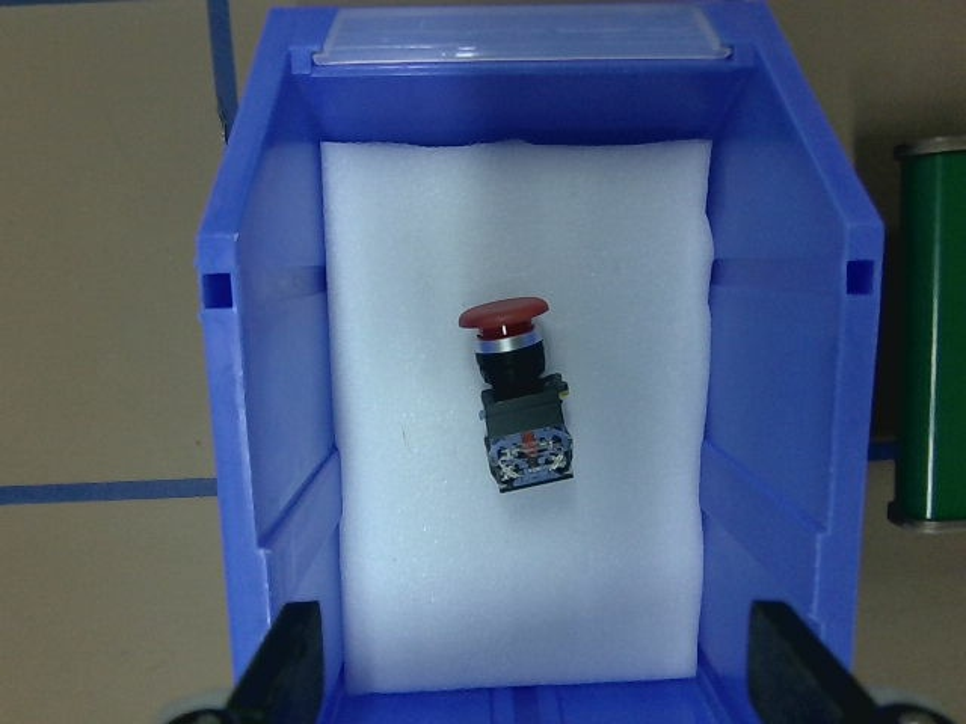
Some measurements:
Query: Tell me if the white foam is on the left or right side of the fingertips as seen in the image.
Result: Right.
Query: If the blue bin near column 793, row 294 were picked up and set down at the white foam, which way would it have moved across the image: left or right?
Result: Left.
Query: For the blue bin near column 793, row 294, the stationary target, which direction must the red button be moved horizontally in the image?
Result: Right.
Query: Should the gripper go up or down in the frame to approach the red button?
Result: Up.
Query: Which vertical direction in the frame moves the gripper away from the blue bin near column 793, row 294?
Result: Down.
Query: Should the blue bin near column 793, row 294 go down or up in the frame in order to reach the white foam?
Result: Down.
